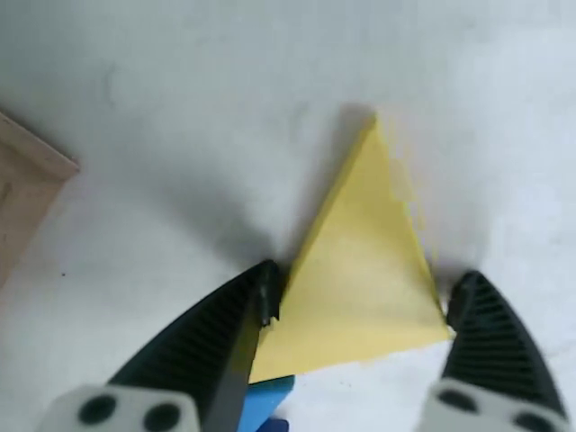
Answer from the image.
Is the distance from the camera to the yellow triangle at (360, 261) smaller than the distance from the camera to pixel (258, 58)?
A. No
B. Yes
A

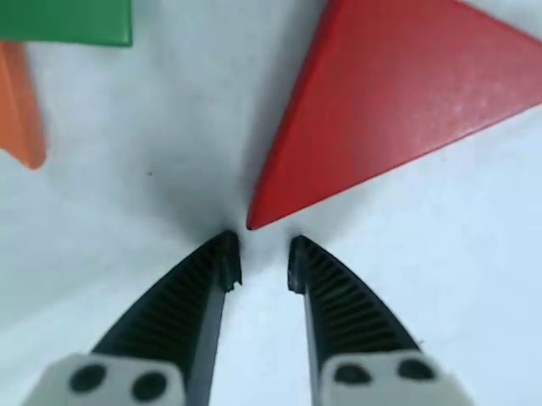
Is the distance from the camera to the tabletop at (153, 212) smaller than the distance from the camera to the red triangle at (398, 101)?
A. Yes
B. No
B

